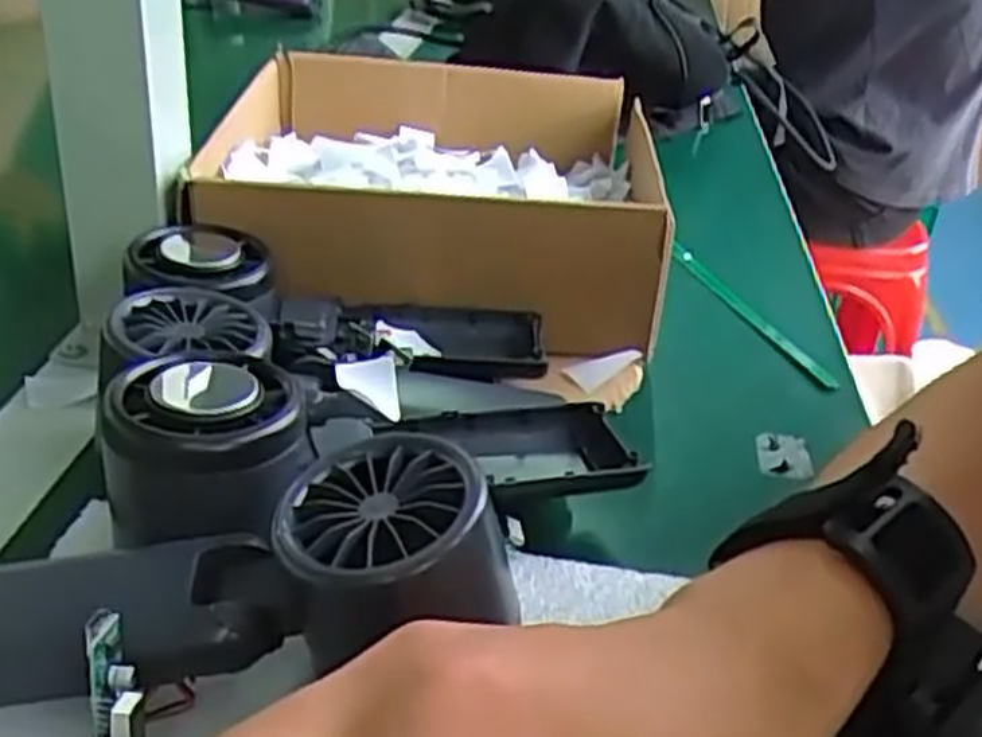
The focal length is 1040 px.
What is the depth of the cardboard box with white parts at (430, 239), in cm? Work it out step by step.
Edge pixels: (187, 176), (675, 224)
True size ≈ 25.0 cm
Apparent size = sqrt((675 - 187)^2 + (224 - 176)^2) = 490 px
Depth = focal length * true size / apparent size = 1040 * 25.0 / 490 = 53.1 cm
